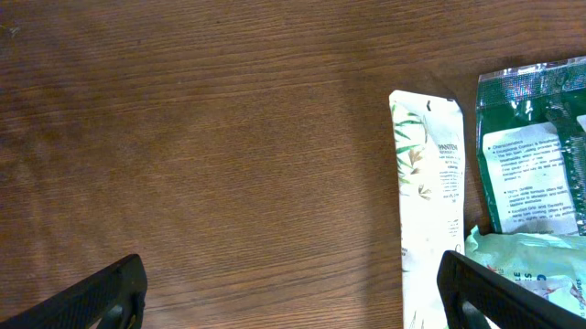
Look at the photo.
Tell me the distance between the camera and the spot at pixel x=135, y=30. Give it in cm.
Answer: 24.6
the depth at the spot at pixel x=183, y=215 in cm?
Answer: 23.8
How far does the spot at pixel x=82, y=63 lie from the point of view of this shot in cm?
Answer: 24.6
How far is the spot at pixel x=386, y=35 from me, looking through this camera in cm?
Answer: 24.2
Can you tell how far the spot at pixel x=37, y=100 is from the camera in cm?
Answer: 24.5
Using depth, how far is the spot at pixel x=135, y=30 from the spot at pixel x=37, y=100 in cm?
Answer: 10.1
